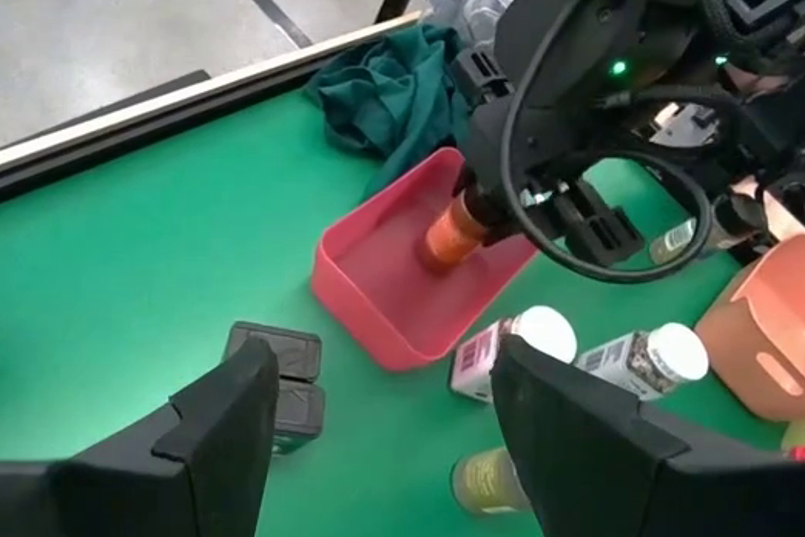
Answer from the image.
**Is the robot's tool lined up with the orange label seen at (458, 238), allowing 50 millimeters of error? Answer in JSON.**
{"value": false}

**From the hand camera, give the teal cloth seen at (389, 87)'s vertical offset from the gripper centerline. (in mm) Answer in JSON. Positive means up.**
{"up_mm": 63}

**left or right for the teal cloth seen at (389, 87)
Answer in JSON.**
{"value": "right"}

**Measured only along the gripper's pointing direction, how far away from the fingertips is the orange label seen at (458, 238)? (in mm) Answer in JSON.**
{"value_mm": 312}

